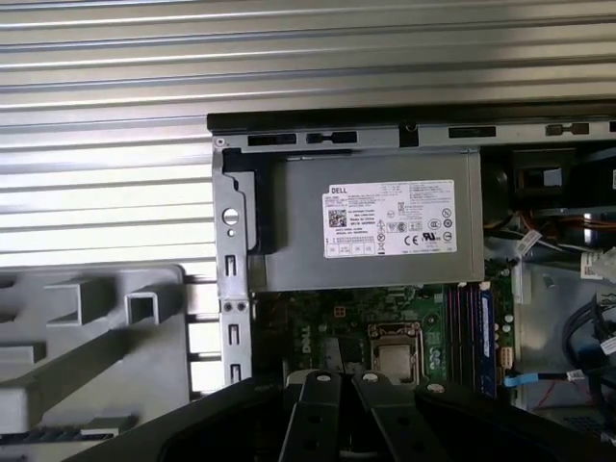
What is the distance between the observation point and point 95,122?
37.5cm

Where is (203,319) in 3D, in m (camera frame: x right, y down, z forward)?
(-0.106, 0.084, 0.382)

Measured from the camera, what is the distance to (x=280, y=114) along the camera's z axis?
0.212m

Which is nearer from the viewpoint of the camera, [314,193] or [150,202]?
[314,193]

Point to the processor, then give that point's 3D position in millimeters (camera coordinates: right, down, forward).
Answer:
(393, 361), at (81, 121, 364)

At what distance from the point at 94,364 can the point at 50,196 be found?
0.175 metres

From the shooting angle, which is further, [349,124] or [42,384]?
[42,384]

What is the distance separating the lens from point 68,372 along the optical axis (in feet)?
0.950

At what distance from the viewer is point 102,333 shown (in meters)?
0.374

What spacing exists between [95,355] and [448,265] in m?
0.303

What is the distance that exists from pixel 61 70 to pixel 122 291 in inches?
8.94

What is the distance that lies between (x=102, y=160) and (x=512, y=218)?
1.337 ft

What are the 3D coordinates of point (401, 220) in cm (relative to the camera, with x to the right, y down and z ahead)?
(5.5, -0.8, 22.3)

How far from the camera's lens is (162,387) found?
377 millimetres

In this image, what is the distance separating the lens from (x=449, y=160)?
0.729 feet

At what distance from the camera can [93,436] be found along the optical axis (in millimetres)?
355

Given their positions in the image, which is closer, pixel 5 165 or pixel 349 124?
pixel 349 124

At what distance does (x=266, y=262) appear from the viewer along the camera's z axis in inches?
8.77
